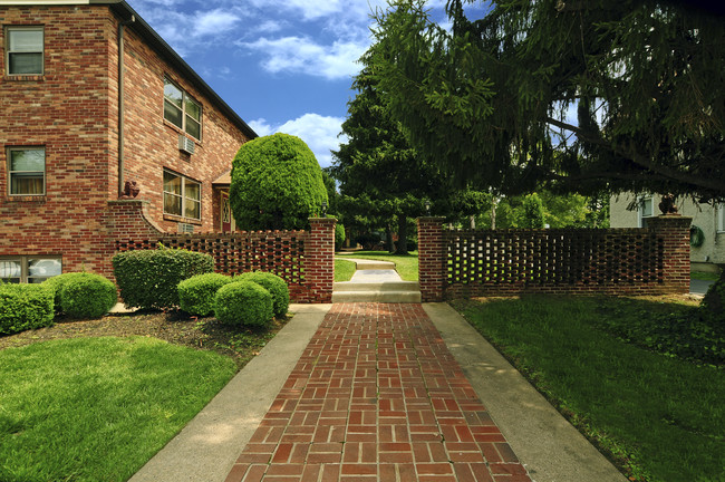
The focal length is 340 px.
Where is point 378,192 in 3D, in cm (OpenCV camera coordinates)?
(90, -270, 1908)

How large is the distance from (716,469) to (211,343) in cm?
530

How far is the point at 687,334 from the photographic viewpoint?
4961 millimetres

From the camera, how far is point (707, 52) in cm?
350

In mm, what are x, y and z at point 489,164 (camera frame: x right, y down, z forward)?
(2256, -1361, 6109)

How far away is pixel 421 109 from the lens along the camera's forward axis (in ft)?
16.3

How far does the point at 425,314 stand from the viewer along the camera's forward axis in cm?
678

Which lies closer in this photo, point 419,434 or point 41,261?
point 419,434

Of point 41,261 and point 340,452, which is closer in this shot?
point 340,452

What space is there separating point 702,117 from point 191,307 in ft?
24.2

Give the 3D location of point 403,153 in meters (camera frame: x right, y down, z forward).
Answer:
(2.17, -4.66, 18.27)

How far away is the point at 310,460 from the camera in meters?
2.39

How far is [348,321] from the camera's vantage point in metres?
6.21

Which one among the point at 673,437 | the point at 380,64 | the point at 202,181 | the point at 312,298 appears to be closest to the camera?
the point at 673,437

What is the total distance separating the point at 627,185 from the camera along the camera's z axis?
23.0 feet

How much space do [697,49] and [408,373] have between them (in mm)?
4676

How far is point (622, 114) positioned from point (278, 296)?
573 centimetres

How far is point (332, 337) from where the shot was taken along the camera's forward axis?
5277 millimetres

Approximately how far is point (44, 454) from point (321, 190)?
900cm

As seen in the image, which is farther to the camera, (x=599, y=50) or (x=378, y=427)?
(x=599, y=50)

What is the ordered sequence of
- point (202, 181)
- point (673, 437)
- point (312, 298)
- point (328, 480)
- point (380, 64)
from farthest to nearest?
point (202, 181) → point (312, 298) → point (380, 64) → point (673, 437) → point (328, 480)

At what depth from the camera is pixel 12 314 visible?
536 cm

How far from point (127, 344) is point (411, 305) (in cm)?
521
